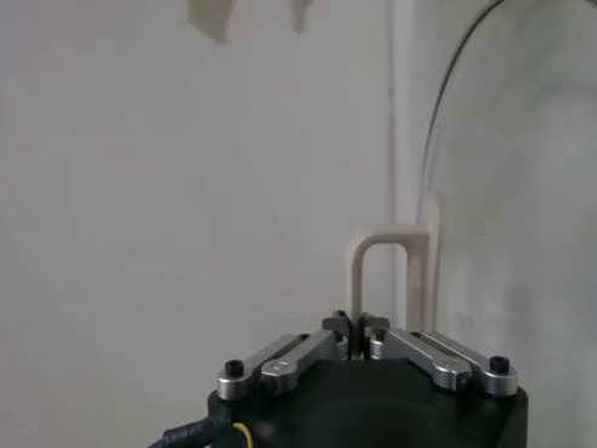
measured depth of the point at (214,302) (centimetres): 67
distance camera to the point at (382,309) (centimetres): 66
range to the point at (287,102) (centimetres): 60
extra camera distance the point at (31,314) compared to the point at (477,116) (centimetres): 38
